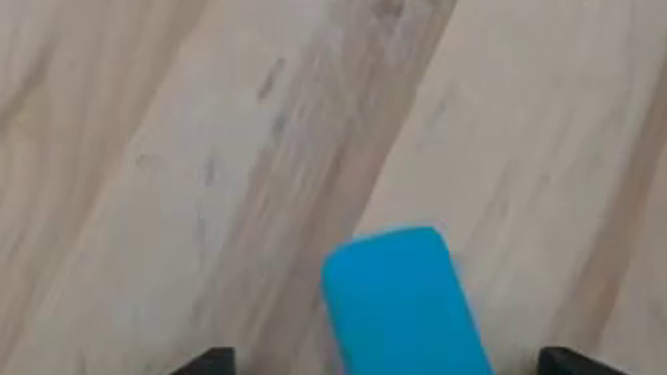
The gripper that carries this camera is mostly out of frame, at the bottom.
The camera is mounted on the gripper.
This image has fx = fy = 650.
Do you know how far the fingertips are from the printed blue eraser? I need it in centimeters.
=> approximately 1.2 centimetres
